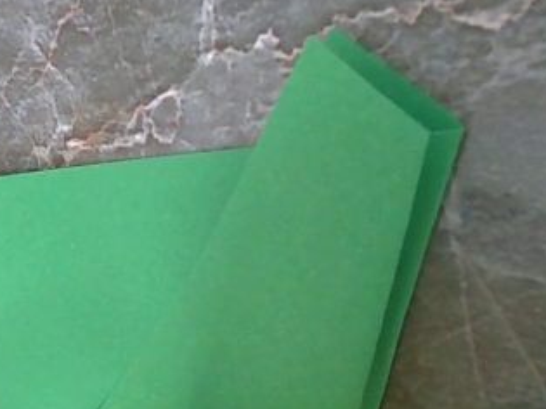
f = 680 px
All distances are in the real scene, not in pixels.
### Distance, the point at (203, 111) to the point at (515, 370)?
about 1.7 inches

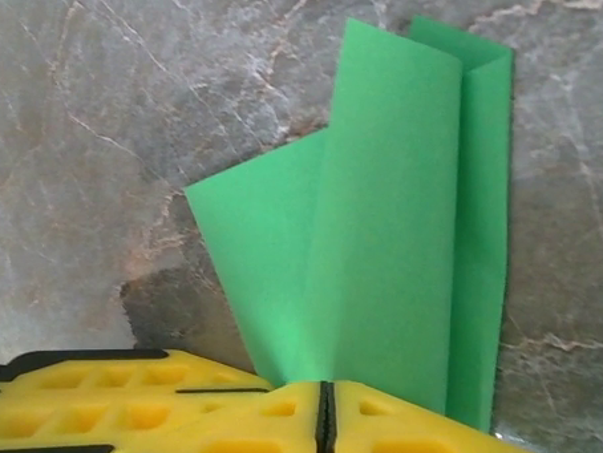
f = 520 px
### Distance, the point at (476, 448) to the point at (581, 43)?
about 2.1 inches

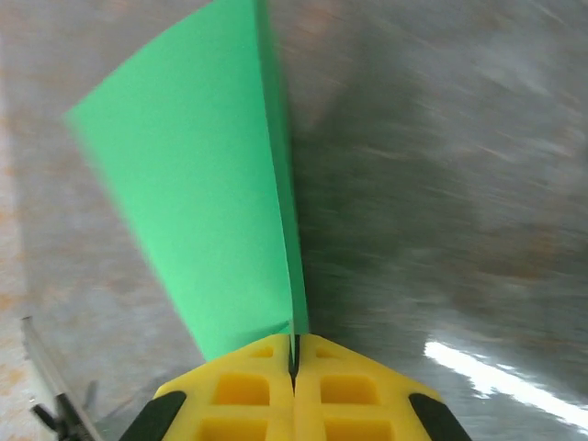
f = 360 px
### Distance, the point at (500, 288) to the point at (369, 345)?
about 1.9 inches

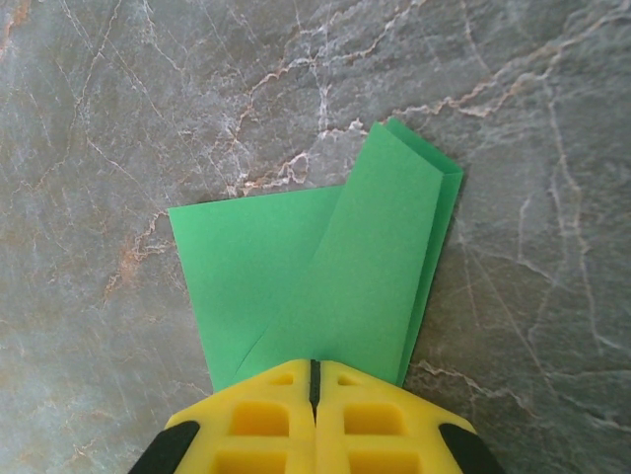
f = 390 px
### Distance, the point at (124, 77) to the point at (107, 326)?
about 3.9 inches

